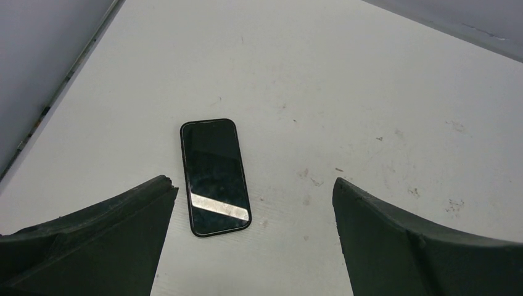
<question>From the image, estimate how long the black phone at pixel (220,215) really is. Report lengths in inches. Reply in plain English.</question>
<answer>The physical length of the black phone at pixel (220,215) comes to roughly 5.9 in.</answer>
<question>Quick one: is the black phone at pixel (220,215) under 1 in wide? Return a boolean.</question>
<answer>false</answer>
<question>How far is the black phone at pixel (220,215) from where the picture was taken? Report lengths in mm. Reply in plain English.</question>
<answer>The depth of the black phone at pixel (220,215) is 330 mm.</answer>
